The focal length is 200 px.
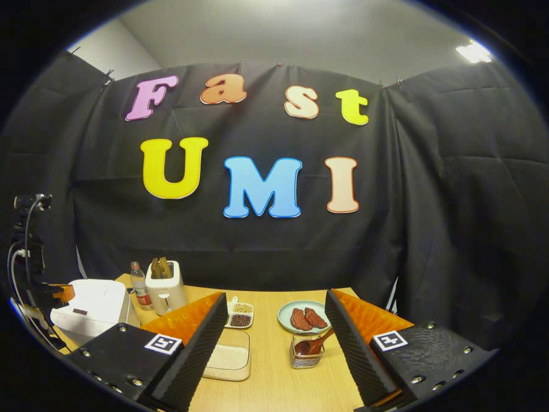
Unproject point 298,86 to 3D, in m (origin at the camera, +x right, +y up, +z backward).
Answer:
(0.133, 0.748, -0.889)

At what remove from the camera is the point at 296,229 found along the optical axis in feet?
2.880

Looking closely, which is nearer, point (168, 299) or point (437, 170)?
point (168, 299)

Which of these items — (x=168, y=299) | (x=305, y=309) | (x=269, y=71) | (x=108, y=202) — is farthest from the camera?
(x=269, y=71)

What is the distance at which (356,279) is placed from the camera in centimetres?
90.2

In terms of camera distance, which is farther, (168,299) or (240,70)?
(240,70)

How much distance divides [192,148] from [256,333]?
85.9 cm

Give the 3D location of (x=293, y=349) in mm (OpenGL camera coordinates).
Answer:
(45, -387, -346)

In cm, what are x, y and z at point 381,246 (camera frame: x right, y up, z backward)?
(55.0, -23.3, -88.0)

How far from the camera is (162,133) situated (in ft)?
2.495

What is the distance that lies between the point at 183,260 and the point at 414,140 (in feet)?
4.566

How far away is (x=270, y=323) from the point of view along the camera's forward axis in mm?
545

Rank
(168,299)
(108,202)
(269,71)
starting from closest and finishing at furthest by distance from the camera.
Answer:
(168,299) → (108,202) → (269,71)

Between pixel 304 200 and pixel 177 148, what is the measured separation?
643mm

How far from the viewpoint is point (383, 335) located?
0.063 meters

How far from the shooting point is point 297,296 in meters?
0.737

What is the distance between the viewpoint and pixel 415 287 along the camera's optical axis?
69.3 cm

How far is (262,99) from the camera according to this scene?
848 millimetres

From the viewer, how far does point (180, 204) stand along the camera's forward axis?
792mm

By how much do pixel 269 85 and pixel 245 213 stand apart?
77.0 centimetres

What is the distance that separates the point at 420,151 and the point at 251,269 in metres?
1.120

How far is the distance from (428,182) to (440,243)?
34.4 cm

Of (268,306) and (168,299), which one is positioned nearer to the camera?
(168,299)
